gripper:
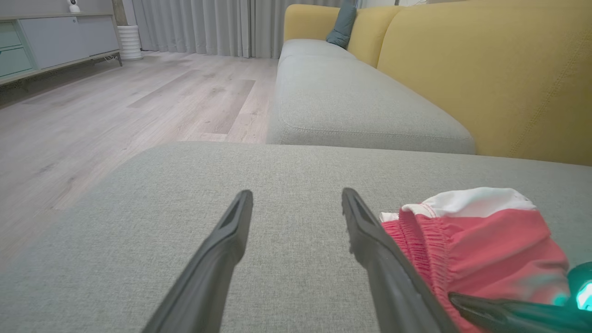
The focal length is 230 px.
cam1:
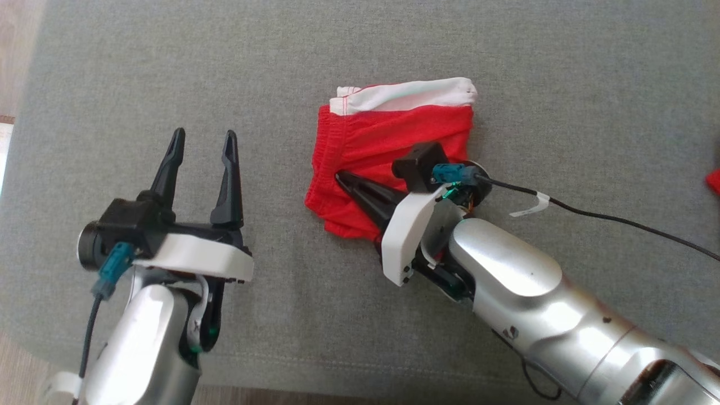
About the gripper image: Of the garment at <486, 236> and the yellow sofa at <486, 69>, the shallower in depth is the garment.
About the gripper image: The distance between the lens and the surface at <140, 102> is one hundred fifty-two centimetres.
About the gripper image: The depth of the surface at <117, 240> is twenty-one centimetres.
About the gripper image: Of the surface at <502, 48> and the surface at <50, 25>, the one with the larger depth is the surface at <50, 25>.
